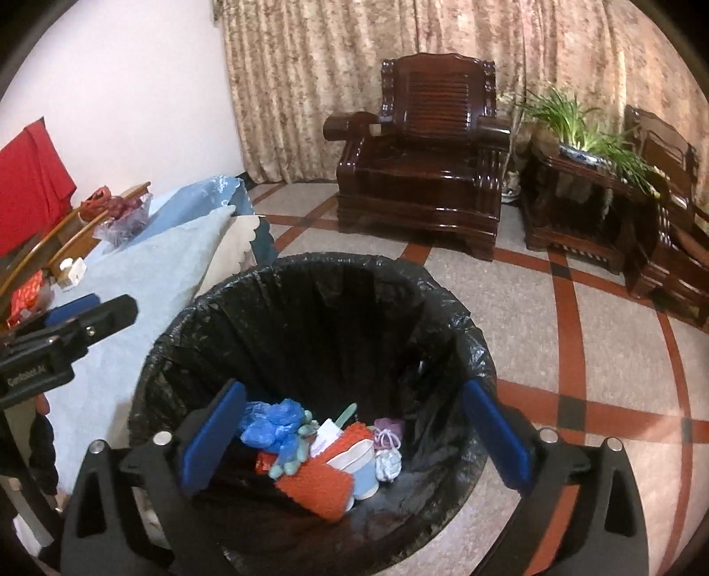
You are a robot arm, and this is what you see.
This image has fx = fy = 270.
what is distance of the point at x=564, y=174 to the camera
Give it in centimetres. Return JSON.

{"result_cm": 84.3}

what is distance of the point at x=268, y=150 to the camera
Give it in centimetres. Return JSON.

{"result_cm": 217.2}

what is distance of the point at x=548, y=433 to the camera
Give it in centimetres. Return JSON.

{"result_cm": 6.5}

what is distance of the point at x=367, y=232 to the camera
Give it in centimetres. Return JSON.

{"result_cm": 141.0}

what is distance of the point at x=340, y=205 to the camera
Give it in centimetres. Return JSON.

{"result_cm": 134.1}

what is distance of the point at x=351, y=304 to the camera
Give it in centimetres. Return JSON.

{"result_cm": 32.8}

